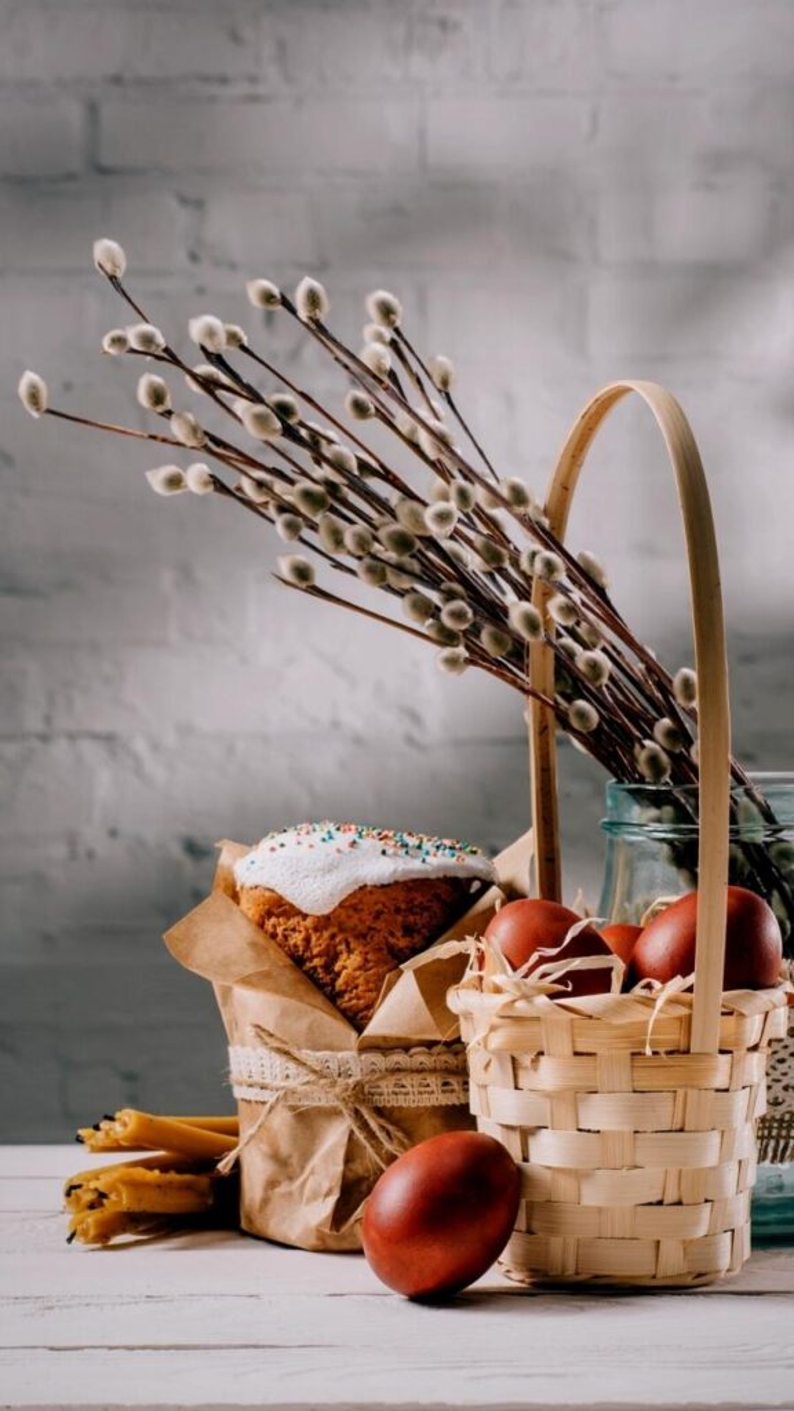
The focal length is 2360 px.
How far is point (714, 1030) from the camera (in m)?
0.696
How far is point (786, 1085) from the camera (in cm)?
76.7
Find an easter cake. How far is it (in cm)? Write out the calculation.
Pixel: (356, 901)
Opposite edges: (243, 910), (495, 879)
Apparent span = sqrt((495 - 243)**2 + (910 - 879)**2) = 254 px
Actual span ~ 8.4 cm
Distance = focal length * actual span / apparent span = 2360 * 8.4 / 254 = 78.0 cm
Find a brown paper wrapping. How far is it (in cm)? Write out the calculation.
Pixel: (287, 1003)
Opposite edges: (244, 848), (295, 1243)
Apparent span = sqrt((295 - 244)**2 + (1243 - 848)**2) = 398 px
Actual span ~ 13.1 cm
Distance = focal length * actual span / apparent span = 2360 * 13.1 / 398 = 77.7 cm
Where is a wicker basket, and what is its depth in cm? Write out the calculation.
Pixel: (633, 1060)
Opposite edges: (619, 1279), (655, 390)
Apparent span = sqrt((655 - 619)**2 + (1279 - 390)**2) = 890 px
Actual span ~ 26.6 cm
Distance = focal length * actual span / apparent span = 2360 * 26.6 / 890 = 70.5 cm
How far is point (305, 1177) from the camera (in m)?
0.772
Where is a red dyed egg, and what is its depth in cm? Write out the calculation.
Pixel: (441, 1214)
Opposite edges: (386, 1283), (499, 1141)
Apparent span = sqrt((499 - 386)**2 + (1283 - 1141)**2) = 181 px
Actual span ~ 5.3 cm
Distance = focal length * actual span / apparent span = 2360 * 5.3 / 181 = 69.1 cm
